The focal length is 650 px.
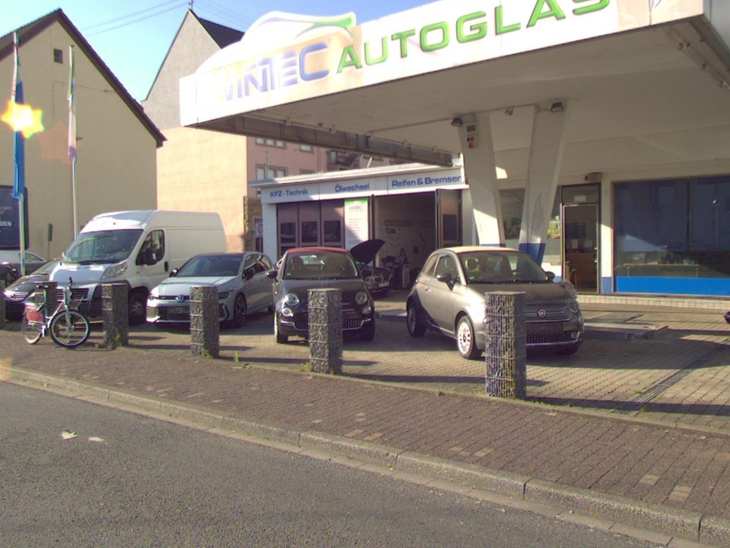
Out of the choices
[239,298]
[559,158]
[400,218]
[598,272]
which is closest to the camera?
[559,158]

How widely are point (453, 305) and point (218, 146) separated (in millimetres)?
35554

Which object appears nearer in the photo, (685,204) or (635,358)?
(635,358)

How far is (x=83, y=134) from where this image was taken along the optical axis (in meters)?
31.8

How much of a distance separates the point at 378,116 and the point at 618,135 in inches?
255

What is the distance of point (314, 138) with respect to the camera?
13.5 meters

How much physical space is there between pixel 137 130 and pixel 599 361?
31.2 meters

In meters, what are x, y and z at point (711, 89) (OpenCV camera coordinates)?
(5.79, -3.00, 11.12)

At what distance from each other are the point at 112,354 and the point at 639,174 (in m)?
12.9

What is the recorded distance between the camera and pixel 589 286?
66.5 feet

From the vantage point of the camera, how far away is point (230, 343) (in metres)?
10.8

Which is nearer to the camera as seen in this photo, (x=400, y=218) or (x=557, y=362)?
(x=557, y=362)

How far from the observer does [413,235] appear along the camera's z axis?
24.9m

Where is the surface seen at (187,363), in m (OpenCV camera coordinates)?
(-2.47, 1.21, 8.93)

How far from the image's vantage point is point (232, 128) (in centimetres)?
1165

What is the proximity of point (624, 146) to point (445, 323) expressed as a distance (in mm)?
8537

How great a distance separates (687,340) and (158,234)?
10.3 m

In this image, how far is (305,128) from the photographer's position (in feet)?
41.5

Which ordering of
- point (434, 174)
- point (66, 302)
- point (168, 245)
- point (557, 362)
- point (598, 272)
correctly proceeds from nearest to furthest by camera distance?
point (557, 362) → point (66, 302) → point (168, 245) → point (598, 272) → point (434, 174)

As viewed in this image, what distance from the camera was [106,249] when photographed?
15017 millimetres

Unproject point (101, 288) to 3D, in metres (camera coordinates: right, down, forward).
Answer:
(-5.23, 0.30, 12.67)

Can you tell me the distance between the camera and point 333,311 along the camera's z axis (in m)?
7.70
